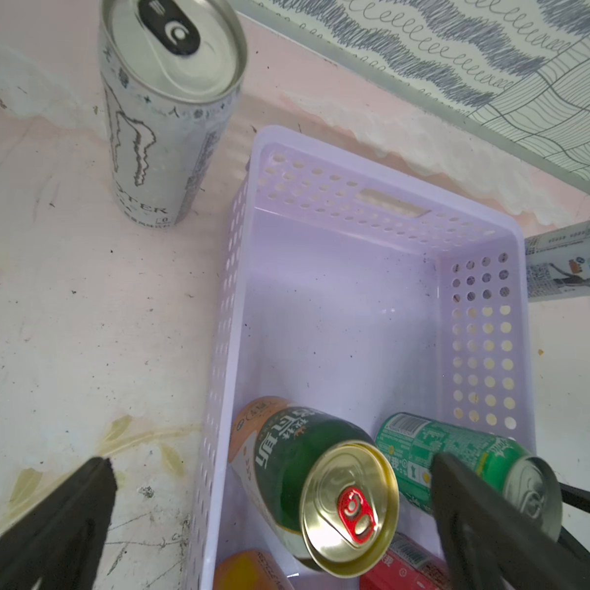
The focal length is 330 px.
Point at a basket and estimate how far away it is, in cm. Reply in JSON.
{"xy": [373, 306], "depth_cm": 32.0}
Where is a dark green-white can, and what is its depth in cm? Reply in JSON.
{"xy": [413, 437], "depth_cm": 26.2}
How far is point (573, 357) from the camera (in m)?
0.435
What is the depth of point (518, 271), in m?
0.285
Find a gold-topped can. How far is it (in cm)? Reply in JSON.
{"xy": [308, 463], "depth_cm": 15.4}
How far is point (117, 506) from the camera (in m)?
0.217
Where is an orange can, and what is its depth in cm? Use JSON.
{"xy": [249, 570], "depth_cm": 21.2}
